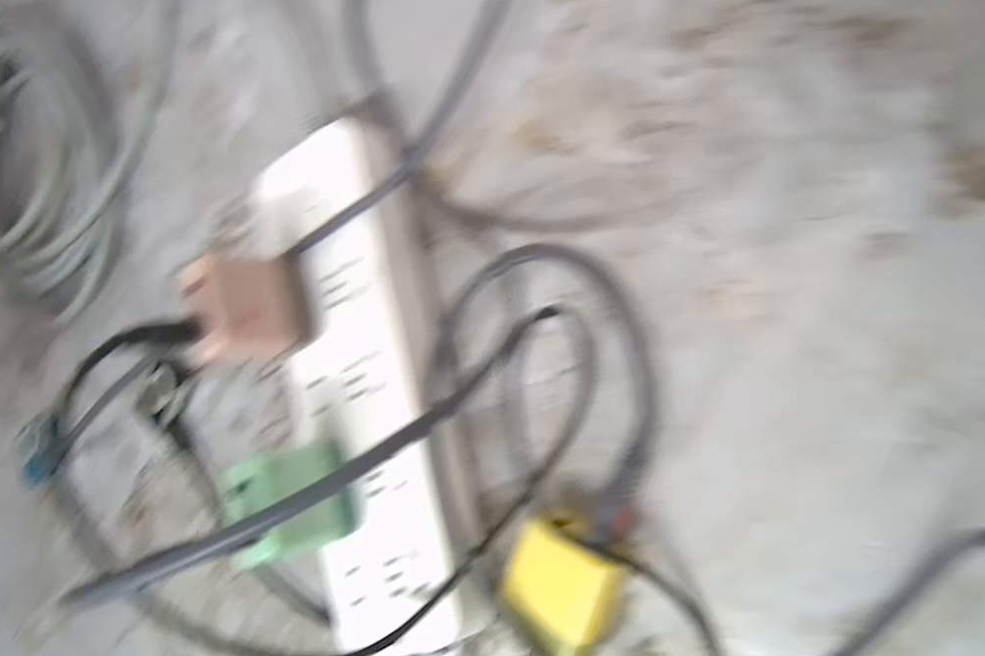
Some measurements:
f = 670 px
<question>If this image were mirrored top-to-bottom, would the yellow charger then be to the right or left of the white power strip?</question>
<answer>right</answer>
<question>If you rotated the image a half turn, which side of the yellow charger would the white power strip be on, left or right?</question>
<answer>right</answer>
